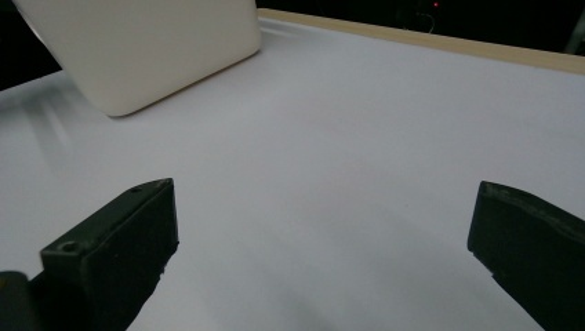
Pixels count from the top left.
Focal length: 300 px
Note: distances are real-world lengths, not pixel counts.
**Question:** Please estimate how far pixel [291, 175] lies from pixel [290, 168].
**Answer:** 9 mm.

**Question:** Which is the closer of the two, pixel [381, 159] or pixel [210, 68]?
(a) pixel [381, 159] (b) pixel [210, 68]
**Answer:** a

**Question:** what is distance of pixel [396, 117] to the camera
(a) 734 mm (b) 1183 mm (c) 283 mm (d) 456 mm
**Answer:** c

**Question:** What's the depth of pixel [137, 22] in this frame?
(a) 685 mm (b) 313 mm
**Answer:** b

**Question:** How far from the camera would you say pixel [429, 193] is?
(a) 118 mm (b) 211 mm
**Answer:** b

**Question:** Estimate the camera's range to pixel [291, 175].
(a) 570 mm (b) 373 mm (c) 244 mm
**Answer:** c

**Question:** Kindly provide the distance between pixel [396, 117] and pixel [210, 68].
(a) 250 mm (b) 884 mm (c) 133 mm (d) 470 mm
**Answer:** a

